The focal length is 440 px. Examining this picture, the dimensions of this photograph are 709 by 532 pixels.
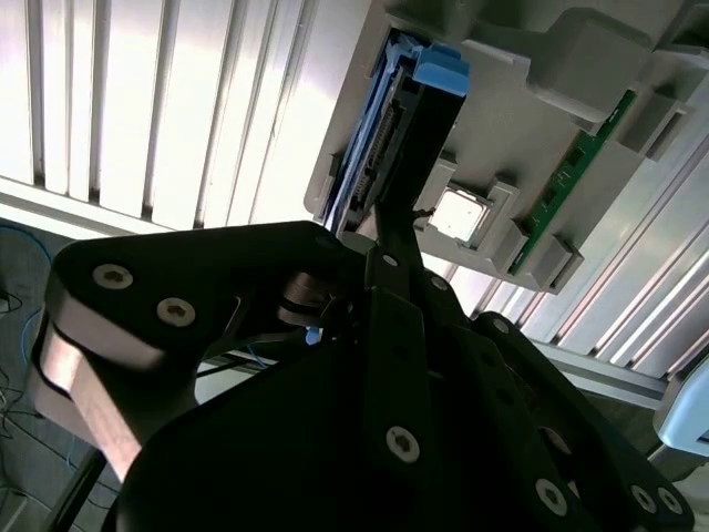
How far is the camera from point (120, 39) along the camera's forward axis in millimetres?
270

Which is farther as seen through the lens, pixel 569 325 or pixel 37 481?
pixel 37 481

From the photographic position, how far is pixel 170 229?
342mm

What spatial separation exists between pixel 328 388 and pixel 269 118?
0.824ft

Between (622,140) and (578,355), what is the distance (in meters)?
0.199

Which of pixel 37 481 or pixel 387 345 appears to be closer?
pixel 387 345

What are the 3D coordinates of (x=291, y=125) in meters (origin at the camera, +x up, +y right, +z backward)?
(0.093, -0.041, -0.295)

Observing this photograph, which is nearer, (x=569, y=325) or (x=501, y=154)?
(x=501, y=154)

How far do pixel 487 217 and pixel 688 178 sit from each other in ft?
0.470

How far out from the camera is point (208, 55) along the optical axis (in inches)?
10.79

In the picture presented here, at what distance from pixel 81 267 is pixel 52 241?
1.468 metres

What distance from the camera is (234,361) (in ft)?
4.059

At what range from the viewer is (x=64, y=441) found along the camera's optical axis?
69.11 inches

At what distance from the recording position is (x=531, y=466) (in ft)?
0.229

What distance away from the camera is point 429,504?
6.4cm

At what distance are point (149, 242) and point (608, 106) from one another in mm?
148

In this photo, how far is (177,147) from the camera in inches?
12.04

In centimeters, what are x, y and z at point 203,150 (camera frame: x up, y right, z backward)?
(7.9, -10.5, -30.6)

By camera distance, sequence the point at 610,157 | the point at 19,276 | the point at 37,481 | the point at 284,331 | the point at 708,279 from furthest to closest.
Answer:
the point at 37,481, the point at 19,276, the point at 708,279, the point at 610,157, the point at 284,331

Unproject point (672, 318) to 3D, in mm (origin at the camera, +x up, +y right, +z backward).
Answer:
(-47, 273, -370)

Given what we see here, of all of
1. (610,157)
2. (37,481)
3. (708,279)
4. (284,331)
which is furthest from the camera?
(37,481)

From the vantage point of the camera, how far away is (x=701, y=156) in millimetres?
296

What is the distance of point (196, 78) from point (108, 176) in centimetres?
10.4
